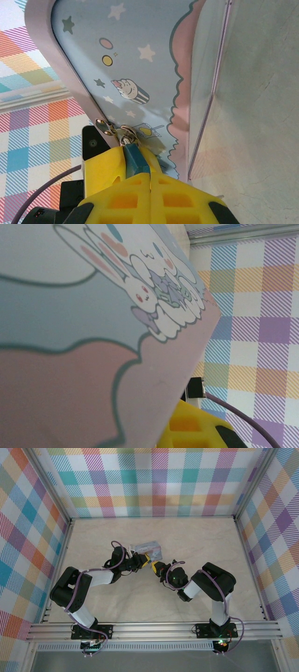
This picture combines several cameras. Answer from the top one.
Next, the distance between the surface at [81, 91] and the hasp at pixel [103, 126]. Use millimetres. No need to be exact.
35
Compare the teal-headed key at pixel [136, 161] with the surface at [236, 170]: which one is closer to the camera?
teal-headed key at pixel [136, 161]
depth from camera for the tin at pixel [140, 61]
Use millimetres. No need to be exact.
75
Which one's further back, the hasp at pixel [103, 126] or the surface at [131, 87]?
hasp at pixel [103, 126]
